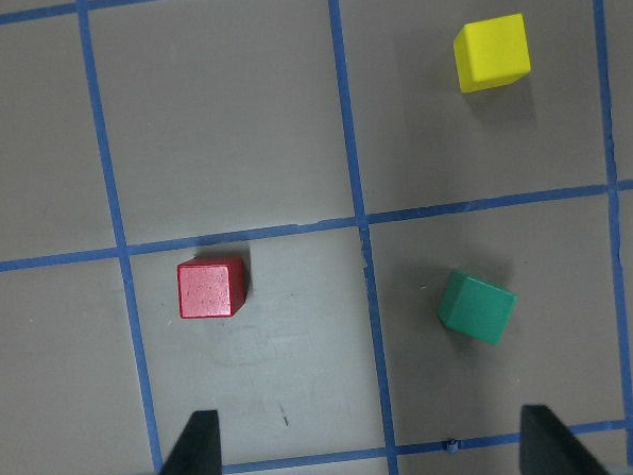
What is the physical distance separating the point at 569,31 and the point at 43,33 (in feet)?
1.627

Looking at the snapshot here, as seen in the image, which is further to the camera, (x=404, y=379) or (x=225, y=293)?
(x=404, y=379)

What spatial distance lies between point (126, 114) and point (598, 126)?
44.8 centimetres

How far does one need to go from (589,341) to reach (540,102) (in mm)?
238

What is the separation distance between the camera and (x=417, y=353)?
486 millimetres

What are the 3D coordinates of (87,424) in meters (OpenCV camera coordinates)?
(-0.235, 0.192, 0.509)

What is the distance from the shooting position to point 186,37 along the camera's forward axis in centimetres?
46.9

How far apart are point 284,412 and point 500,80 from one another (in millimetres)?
375

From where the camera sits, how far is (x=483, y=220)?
471 mm

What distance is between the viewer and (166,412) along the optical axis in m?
0.504

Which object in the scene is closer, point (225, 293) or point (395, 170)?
point (225, 293)

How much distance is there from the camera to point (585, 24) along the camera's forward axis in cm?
45.1

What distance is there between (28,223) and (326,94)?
1.048 ft

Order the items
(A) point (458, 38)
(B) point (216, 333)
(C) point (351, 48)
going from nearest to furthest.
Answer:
(A) point (458, 38) → (C) point (351, 48) → (B) point (216, 333)

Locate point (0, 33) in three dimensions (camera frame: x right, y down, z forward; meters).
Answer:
(-0.302, -0.195, 0.477)

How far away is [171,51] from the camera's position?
0.471 meters

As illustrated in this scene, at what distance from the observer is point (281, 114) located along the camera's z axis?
1.545 feet

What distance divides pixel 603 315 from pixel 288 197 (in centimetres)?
32.9

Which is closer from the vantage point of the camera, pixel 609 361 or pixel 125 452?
pixel 609 361

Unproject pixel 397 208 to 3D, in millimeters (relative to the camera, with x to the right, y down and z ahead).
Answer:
(78, -28, 474)

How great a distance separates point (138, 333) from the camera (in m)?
0.498

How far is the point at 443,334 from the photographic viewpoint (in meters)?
0.483

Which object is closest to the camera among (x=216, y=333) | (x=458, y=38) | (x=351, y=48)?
(x=458, y=38)
